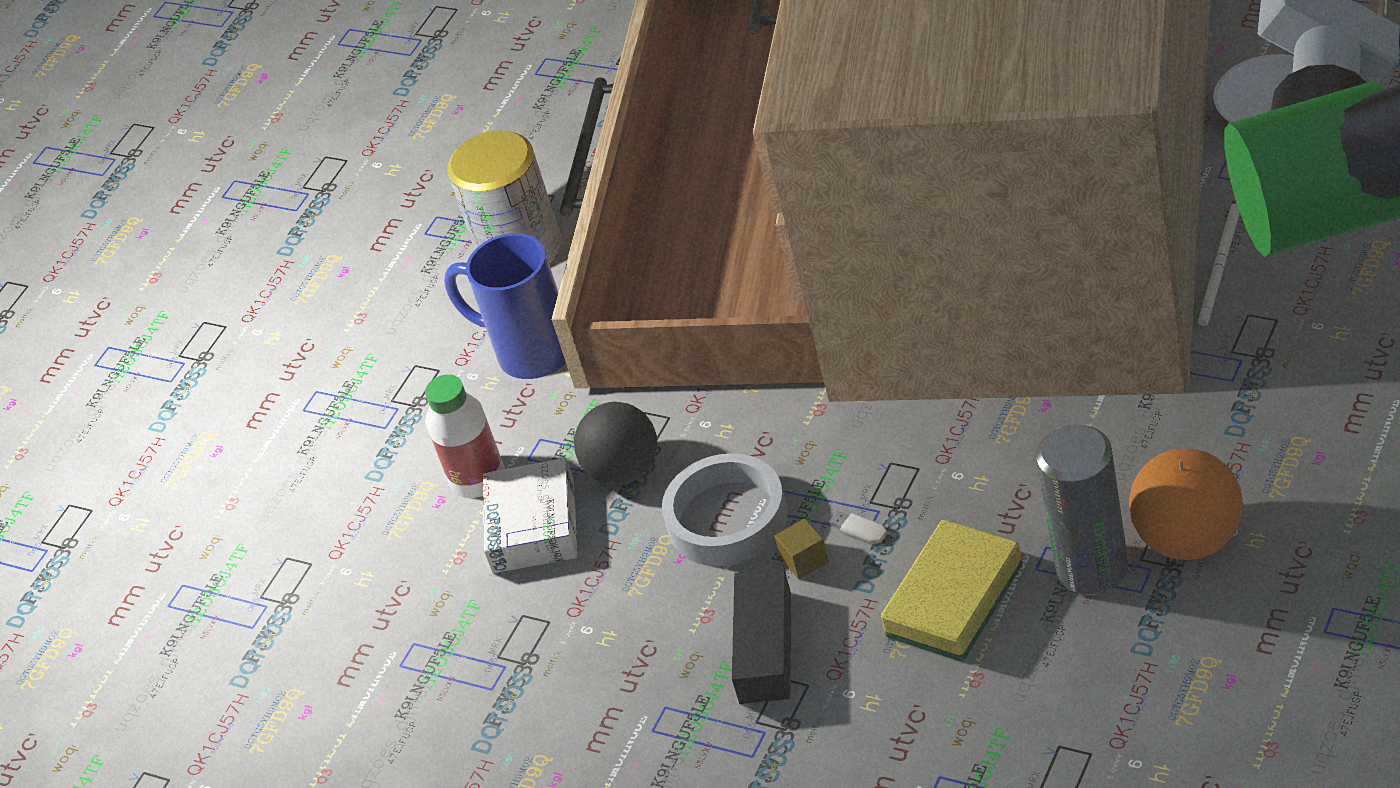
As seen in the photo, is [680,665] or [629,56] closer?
[680,665]

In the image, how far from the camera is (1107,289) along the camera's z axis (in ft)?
7.02

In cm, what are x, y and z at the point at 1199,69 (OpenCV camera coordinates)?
(41.5, -27.0, 238.3)

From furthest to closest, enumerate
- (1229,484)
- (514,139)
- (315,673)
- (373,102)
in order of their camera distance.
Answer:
(373,102), (514,139), (315,673), (1229,484)

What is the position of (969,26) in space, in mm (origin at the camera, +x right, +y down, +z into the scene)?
(198, -271, 2112)

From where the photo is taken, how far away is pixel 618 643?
2149mm

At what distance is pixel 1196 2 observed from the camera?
236.9 centimetres

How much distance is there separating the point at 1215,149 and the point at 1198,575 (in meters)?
0.46

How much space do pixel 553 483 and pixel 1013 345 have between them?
372 mm

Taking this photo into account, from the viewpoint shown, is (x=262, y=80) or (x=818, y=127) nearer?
(x=818, y=127)

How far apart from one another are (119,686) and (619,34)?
2.631 feet

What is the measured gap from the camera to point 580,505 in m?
2.25

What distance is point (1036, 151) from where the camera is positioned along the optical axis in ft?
6.72

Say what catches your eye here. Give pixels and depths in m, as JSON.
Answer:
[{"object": "block", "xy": [761, 636], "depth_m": 2.088}, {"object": "box", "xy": [529, 515], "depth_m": 2.220}]

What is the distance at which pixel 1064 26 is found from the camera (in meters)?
2.09

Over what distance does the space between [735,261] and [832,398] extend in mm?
183

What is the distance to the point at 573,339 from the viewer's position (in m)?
2.29

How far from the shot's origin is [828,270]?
217.0cm
